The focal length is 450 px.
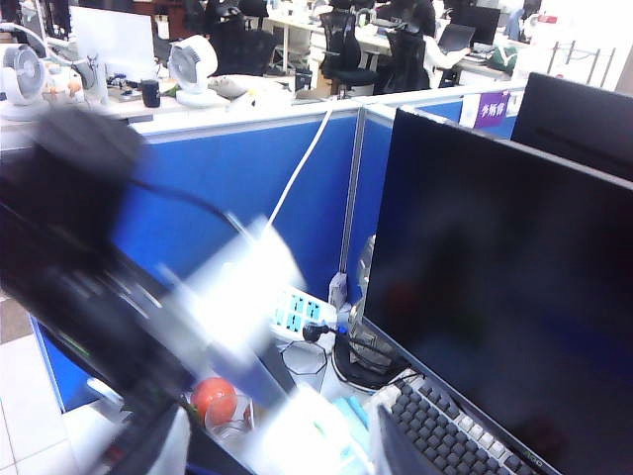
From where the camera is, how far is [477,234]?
52.3 cm

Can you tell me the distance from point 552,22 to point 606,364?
379.0 centimetres

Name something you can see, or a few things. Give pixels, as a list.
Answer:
- cable [302,163]

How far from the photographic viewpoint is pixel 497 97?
42.62 inches

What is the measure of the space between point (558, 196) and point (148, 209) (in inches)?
21.20

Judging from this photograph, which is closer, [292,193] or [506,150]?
[506,150]

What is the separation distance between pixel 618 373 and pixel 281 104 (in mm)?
2171

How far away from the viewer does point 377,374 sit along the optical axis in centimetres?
83.3

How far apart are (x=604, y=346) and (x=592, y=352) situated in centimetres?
1.5

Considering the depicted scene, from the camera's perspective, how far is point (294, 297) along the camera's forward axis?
0.866m

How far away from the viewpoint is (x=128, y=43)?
2.207 metres

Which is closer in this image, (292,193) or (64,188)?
(64,188)

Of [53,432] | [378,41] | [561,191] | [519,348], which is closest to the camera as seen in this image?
[561,191]

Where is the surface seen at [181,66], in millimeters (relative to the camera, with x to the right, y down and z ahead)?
(-699, -841, 2247)

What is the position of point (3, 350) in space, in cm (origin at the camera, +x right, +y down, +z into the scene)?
(-61.3, 22.1, 86.6)

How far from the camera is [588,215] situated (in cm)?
42.3

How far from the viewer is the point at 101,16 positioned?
2.215 meters

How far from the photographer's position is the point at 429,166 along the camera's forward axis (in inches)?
21.54
